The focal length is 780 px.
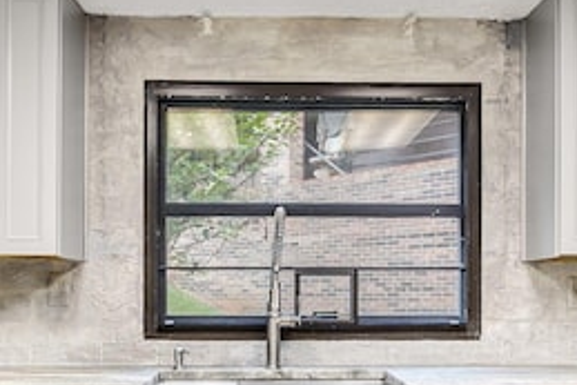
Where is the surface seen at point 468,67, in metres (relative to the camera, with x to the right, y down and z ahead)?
(0.68, -0.46, 3.05)

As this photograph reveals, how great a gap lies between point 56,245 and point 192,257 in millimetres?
566

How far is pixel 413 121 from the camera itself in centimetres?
306

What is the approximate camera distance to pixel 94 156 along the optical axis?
2.94 metres

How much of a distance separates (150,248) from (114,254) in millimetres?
134

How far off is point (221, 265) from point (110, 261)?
41 centimetres

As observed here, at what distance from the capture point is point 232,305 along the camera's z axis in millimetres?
2914

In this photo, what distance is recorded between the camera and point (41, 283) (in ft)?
9.35

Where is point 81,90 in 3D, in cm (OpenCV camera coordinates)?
(-75, -36, 288)

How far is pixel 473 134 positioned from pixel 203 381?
1365mm

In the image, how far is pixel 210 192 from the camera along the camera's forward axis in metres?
2.98

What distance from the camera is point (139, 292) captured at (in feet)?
9.44

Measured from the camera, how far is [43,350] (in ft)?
9.23

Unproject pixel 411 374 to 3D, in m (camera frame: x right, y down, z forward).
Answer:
(0.40, 0.60, 2.51)

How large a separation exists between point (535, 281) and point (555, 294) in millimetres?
91

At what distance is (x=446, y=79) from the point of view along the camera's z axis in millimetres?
3038

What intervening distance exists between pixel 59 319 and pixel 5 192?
0.55 meters

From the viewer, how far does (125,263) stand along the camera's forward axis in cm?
289
